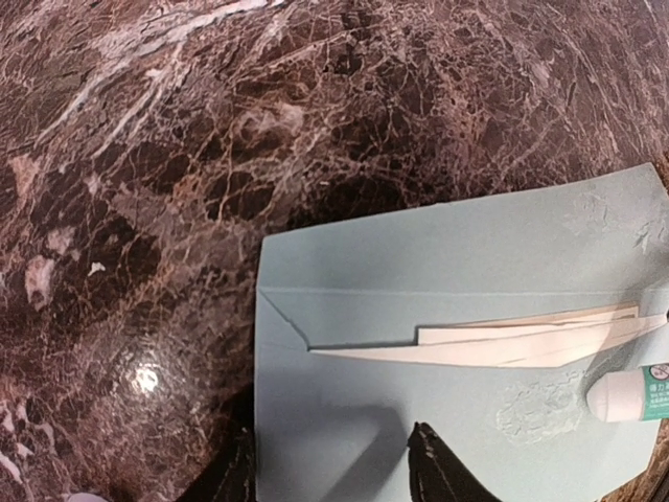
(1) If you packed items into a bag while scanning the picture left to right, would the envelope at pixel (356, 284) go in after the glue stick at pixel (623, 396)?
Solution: no
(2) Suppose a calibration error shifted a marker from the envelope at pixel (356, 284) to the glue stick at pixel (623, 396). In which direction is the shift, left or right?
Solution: right
